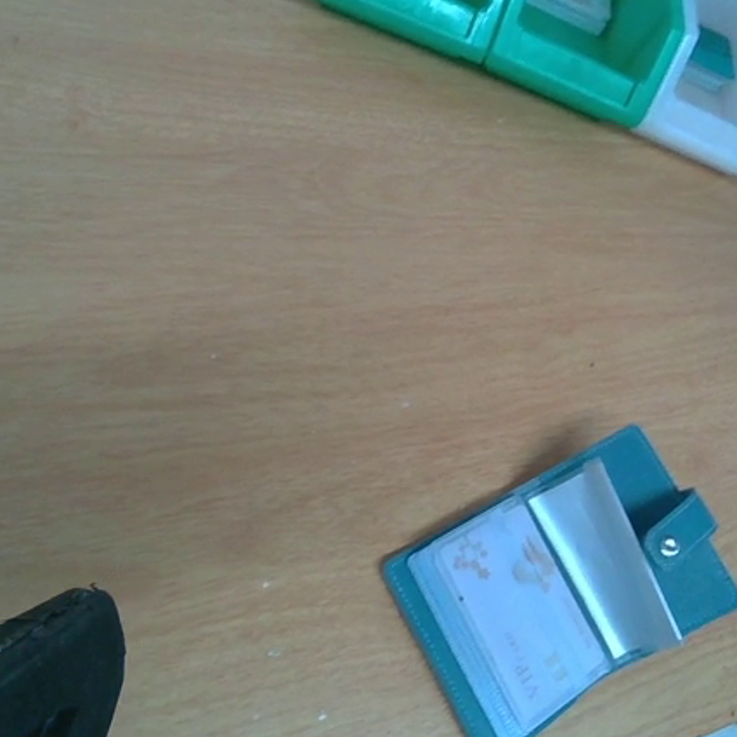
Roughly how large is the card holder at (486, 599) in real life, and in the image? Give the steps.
Actual span: about 15.1 cm
Opposite edges: (432, 668), (710, 515)
Apparent span = sqrt((710 - 432)^2 + (668 - 515)^2) = 317 px
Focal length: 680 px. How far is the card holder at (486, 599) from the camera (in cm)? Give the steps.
Depth = focal length * actual span / apparent span = 680 * 15.1 / 317 = 32.4 cm
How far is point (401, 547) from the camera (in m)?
0.328
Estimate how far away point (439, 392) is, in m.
0.367
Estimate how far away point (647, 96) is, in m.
0.464
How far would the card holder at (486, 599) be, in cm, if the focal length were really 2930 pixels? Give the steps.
Depth = focal length * actual span / apparent span = 2930 * 15.1 / 317 = 139.6 cm
